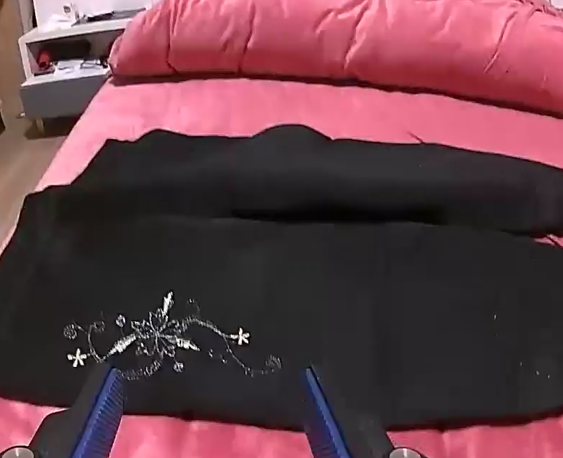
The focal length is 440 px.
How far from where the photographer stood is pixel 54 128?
1721 millimetres

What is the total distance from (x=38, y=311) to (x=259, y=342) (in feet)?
0.584

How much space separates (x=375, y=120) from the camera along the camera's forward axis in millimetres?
647

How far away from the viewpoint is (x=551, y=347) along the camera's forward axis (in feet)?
1.026

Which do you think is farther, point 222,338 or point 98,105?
point 98,105

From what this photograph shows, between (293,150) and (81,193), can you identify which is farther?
(293,150)

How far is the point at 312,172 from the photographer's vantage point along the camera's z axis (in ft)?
1.340

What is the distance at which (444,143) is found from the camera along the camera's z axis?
59.9cm

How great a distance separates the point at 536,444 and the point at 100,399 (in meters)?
0.308

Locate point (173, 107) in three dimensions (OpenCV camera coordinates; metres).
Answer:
(-0.167, -0.195, 0.665)

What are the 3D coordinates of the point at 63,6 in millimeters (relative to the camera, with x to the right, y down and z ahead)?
(-920, -1012, 1591)

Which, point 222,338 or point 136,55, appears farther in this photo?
point 136,55

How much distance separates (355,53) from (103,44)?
4.524 ft

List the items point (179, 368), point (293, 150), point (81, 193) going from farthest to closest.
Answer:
point (293, 150) > point (81, 193) > point (179, 368)

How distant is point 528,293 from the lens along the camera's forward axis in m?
0.355

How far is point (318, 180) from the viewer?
40.7 cm

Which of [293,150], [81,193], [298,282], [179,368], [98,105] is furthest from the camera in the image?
[98,105]

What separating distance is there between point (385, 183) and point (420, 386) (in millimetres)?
193

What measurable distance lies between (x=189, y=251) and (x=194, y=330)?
0.081 meters

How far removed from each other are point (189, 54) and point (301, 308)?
565 mm

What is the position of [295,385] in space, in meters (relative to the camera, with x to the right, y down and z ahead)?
(0.011, 0.104, 0.283)

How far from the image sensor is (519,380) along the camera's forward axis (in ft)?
0.952

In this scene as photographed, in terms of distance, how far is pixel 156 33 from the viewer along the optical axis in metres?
0.696
